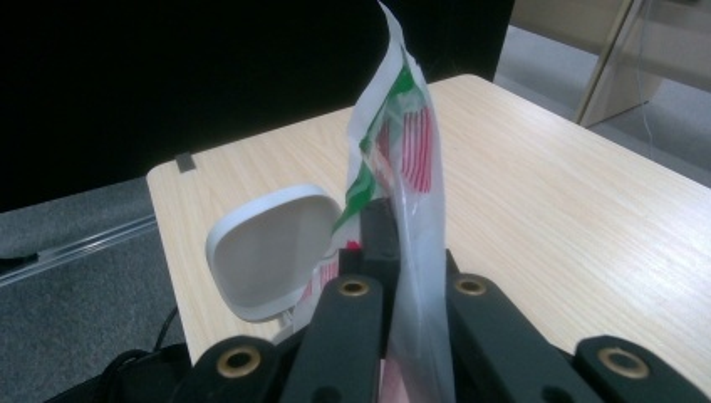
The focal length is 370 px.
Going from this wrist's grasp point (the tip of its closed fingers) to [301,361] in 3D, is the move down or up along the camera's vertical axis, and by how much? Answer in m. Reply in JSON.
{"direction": "down", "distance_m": 0.017}

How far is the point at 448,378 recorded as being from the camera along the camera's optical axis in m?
0.07

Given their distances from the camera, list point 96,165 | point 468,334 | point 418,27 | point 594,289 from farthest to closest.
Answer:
point 418,27 → point 96,165 → point 594,289 → point 468,334

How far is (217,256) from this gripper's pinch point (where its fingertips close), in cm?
9.3

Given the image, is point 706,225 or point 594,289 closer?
point 594,289

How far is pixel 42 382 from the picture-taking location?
2.733 ft

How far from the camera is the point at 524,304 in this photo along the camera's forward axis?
1.088 ft

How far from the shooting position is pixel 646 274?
35.5cm

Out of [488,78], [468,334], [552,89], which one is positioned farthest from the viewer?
[552,89]

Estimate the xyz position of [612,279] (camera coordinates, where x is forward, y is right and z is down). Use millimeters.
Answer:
(351, 250, 76)

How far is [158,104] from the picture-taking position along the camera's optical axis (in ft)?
3.32

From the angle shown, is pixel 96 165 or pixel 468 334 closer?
pixel 468 334

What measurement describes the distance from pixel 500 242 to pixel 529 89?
1890mm

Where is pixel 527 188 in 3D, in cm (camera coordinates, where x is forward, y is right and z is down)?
(44.9, 21.3, -1.5)

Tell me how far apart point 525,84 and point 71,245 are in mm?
2183

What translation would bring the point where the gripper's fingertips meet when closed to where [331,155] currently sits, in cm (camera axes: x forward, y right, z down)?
(39.2, -4.2, -7.0)

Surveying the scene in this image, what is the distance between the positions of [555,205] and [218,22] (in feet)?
3.00

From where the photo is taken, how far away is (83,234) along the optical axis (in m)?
1.17

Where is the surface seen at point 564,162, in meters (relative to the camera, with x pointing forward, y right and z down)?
(0.489, 0.282, -0.053)

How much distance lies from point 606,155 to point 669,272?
20.1cm

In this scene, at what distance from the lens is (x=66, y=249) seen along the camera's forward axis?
1.12 m

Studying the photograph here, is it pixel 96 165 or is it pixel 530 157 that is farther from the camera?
pixel 96 165

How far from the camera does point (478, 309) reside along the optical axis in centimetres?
6.6

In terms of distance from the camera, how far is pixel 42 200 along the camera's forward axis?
3.485ft

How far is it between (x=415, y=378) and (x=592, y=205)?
44.7 cm

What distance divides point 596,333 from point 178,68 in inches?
41.63

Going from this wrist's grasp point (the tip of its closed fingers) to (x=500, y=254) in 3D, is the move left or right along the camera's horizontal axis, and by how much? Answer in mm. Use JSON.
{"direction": "right", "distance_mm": 141}
